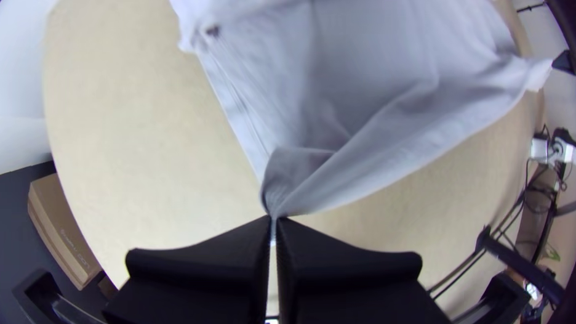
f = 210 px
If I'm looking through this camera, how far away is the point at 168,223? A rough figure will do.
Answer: Approximately 193 mm.
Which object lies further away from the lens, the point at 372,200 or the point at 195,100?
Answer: It's the point at 372,200.
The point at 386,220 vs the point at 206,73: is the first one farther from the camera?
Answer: Yes.
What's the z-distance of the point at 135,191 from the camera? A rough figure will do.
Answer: 185 mm or so.
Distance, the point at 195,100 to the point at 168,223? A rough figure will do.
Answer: Just about 131 mm.
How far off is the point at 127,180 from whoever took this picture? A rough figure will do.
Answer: The camera is 183 mm from the point at 127,180.
